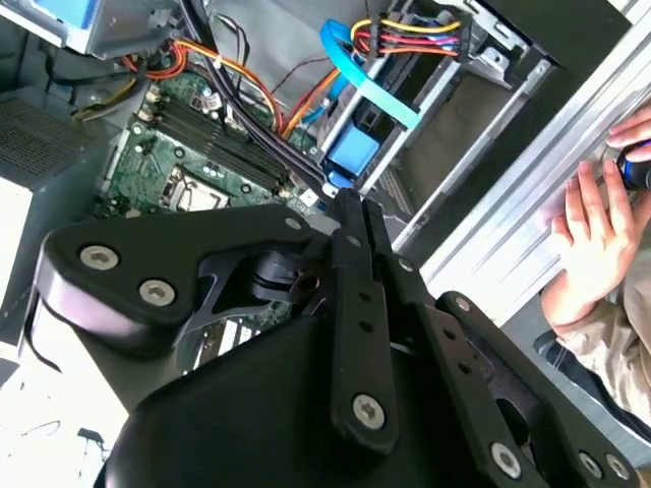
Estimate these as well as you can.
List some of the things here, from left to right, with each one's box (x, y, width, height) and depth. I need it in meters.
green motherboard: [98, 73, 223, 290]; 0.407 m
blue plastic strap: [320, 19, 100, 110]; 0.224 m
multicolored cable bundle: [351, 18, 111, 38]; 0.225 m

